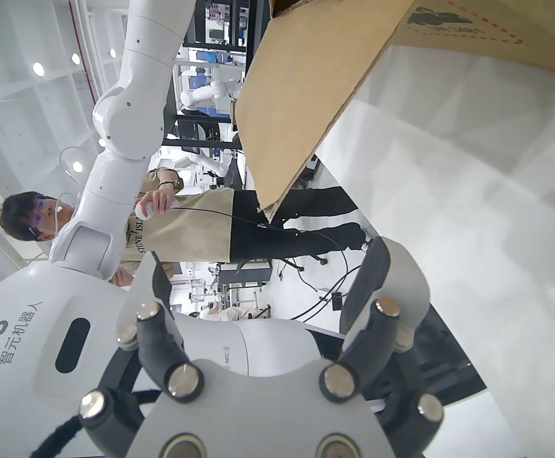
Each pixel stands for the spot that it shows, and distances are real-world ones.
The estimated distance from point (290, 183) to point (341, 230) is 36.8 in.
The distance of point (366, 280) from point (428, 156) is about 8.8 in.
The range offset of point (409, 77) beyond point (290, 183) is 5.5 in.
